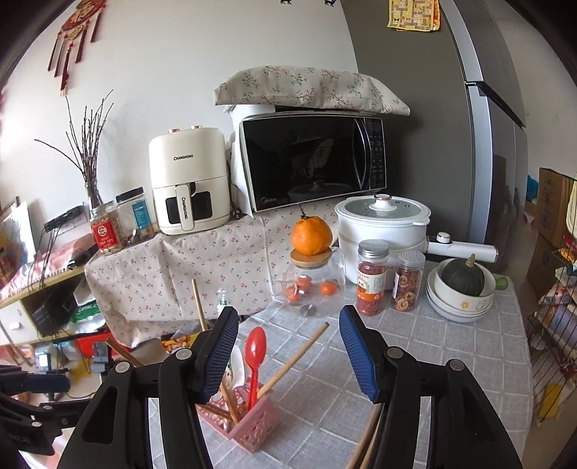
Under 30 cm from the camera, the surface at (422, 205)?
No
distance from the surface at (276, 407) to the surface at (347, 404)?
10.3 cm
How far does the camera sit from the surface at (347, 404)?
26.1 cm
